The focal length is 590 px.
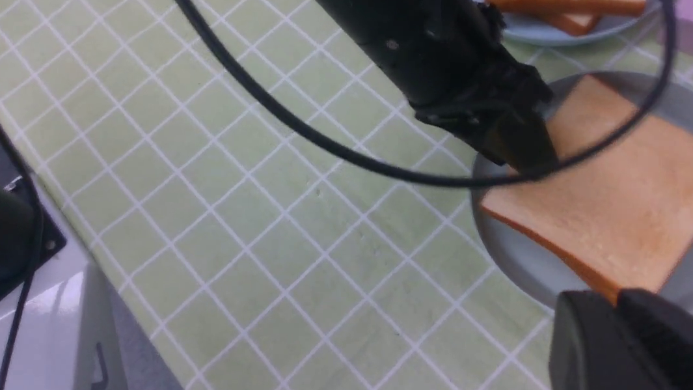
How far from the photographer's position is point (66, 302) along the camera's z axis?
0.47 metres

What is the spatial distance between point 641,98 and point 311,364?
298mm

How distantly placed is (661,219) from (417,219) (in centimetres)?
15.8

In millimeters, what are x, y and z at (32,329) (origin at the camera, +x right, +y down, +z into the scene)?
(-239, 103, 463)

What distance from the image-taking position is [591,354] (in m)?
0.08

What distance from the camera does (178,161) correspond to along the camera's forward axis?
0.49 metres

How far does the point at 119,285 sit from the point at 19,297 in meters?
0.08

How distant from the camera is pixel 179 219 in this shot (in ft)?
1.55

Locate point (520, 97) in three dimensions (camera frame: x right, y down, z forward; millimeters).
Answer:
(92, -51, 307)

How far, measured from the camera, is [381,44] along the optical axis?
0.999 feet

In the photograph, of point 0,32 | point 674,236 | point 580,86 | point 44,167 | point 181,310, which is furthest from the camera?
point 0,32

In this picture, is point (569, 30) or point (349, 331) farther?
point (569, 30)

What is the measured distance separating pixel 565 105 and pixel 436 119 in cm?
10.7

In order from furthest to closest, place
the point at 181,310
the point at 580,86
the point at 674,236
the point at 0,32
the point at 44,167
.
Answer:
the point at 0,32, the point at 44,167, the point at 181,310, the point at 580,86, the point at 674,236

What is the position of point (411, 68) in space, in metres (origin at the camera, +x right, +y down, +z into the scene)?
(0.034, -0.067, 0.310)

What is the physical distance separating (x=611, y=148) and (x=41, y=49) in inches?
20.25

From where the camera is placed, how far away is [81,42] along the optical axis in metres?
0.57

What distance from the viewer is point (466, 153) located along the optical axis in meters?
0.44

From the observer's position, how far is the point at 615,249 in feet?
1.14

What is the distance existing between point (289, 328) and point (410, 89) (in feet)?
0.64

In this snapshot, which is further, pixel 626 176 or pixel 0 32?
pixel 0 32

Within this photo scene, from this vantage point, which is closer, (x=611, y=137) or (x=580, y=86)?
(x=611, y=137)

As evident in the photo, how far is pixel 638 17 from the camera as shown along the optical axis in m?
0.42
